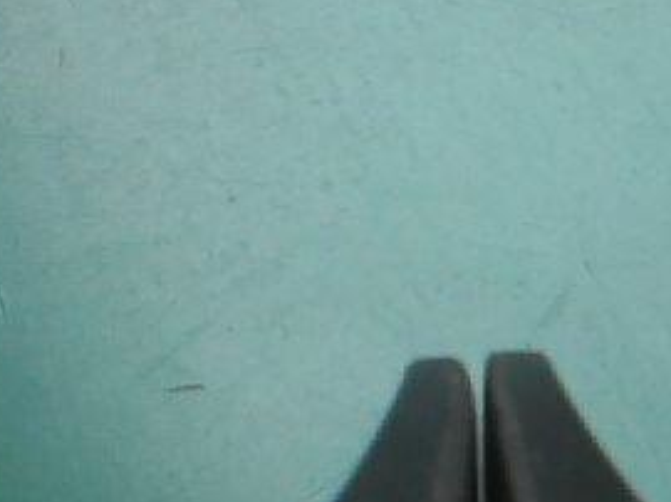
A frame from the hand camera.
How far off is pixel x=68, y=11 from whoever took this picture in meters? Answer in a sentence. Looking through the camera, pixel x=68, y=11 is about 0.352 metres away.
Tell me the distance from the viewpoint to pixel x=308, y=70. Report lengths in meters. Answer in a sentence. Along the camera's viewing axis, pixel x=308, y=70 is 0.352 metres out.
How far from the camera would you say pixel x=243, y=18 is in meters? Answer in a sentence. From the lens, pixel x=243, y=18 is about 0.355 metres away.
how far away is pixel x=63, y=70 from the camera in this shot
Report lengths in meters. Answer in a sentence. From the lens, pixel x=63, y=70 is about 0.346 metres away.
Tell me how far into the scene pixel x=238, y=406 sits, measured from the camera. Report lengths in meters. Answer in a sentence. The z-distance from the camera to pixel x=238, y=406 is 0.324 metres.
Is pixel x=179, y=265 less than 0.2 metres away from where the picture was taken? No
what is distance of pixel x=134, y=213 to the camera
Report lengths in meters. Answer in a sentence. Pixel x=134, y=213 appears at a camera distance of 0.336 metres.
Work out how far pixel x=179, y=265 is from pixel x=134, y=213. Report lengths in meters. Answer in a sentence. In the real scene, pixel x=179, y=265 and pixel x=134, y=213 are separated by 0.019 metres, point to point.
